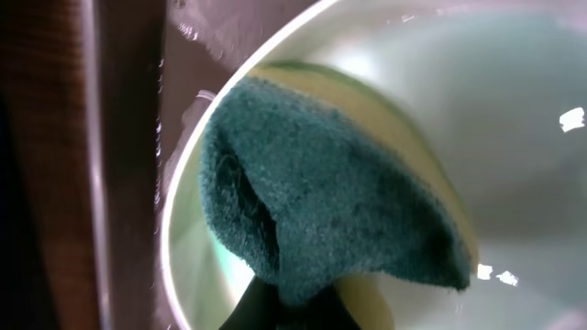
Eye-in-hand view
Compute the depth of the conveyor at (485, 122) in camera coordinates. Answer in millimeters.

No conveyor in this image.

